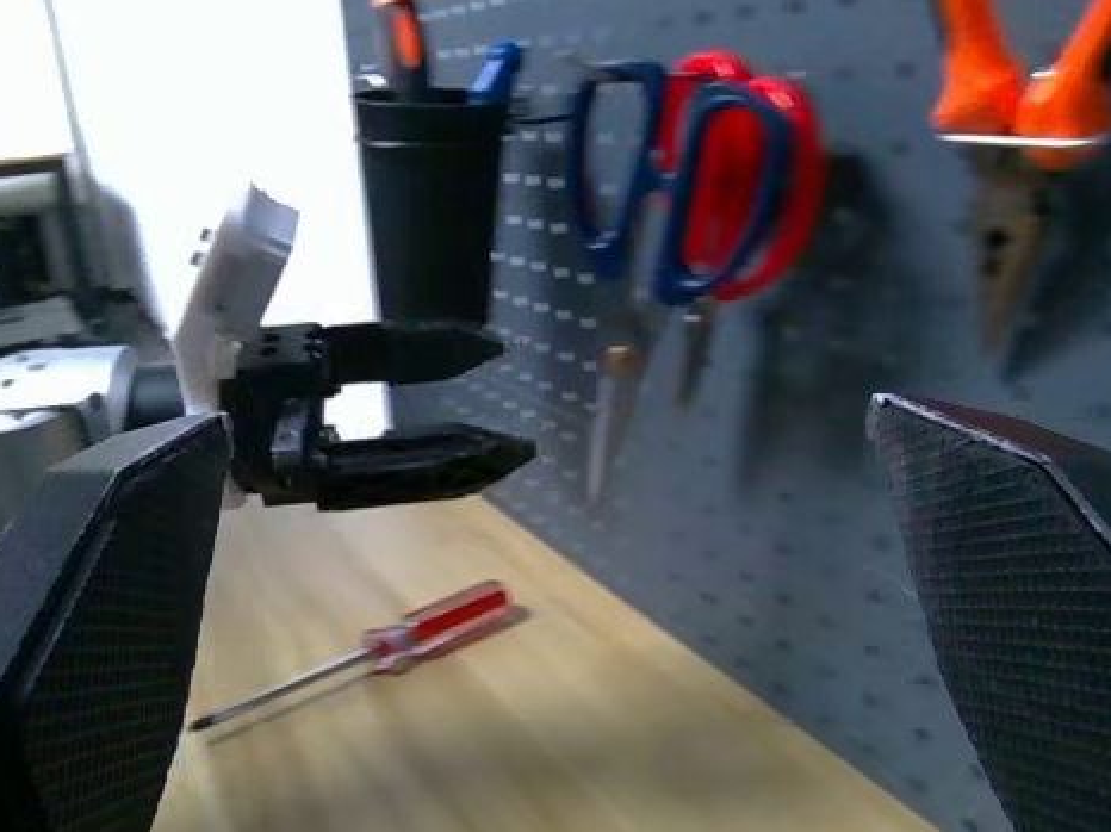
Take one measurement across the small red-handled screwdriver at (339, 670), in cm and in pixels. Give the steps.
True size ≈ 18.1 cm
Edge pixels: (197, 731), (509, 599)
Size in the image = √((509 - 197)² + (731 - 599)²) = 339 px
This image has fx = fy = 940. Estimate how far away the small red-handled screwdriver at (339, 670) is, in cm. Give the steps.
Depth = focal length · true size / size in the image = 940 · 18.1 / 339 = 50.2 cm
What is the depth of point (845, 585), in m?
0.38
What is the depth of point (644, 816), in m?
0.39
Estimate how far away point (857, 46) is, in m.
0.30
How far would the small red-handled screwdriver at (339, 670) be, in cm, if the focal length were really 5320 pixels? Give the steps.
Depth = focal length · true size / size in the image = 5320 · 18.1 / 339 = 284.0 cm
